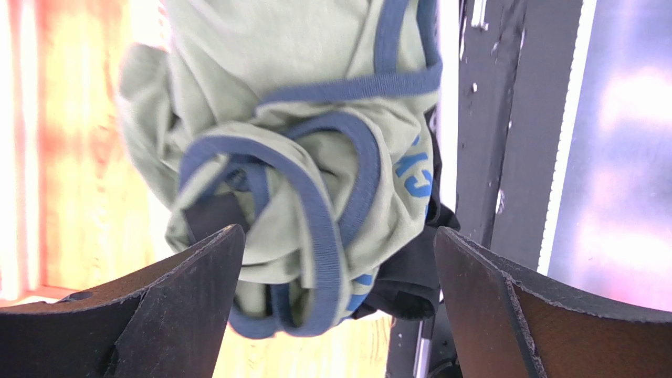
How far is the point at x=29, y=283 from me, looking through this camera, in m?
0.423 meters
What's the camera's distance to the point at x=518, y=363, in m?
0.079 meters
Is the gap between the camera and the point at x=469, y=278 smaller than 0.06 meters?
no
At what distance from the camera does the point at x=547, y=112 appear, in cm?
36.4 centimeters
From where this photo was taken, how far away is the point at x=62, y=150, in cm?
42.1 centimeters
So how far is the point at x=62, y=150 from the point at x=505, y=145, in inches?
20.9 inches
